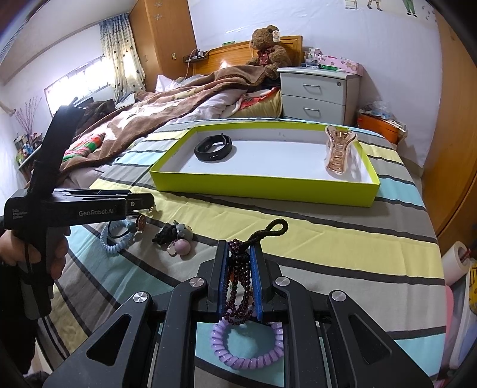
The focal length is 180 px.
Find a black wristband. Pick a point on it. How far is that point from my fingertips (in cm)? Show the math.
Where the fingertips would meet: at (238, 251), depth ≈ 12.9 cm
Black wristband: at (201, 150), depth ≈ 28.4 cm
Ahead = object depth − fingertip depth = 28.4 − 12.9 = 15.5 cm
Right of the fingertips ≈ -5.9 cm
Down from the fingertips ≈ -11.7 cm
Straight-line distance = √(ahead² + right² + down²) = √(15.5² + (-5.9)² + (-11.7)²) = 20.3 cm
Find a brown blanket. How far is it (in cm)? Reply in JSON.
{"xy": [133, 121], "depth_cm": 74.1}
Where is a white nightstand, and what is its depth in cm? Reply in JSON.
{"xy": [313, 95], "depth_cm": 79.5}
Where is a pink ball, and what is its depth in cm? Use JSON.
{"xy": [182, 247], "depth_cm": 15.9}
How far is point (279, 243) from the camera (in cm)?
15.9
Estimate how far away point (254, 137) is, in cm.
30.3
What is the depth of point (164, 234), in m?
0.170
